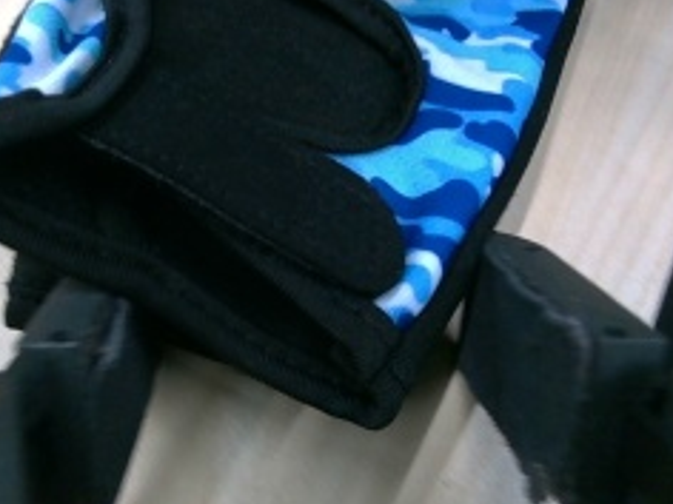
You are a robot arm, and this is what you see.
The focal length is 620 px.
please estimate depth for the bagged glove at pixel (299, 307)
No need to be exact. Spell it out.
Not in frame.
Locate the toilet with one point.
Not in view.
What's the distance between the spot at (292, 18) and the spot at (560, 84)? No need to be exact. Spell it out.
Six centimetres.
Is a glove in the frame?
Yes.
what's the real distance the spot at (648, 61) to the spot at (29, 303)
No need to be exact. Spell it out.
Thirteen centimetres.
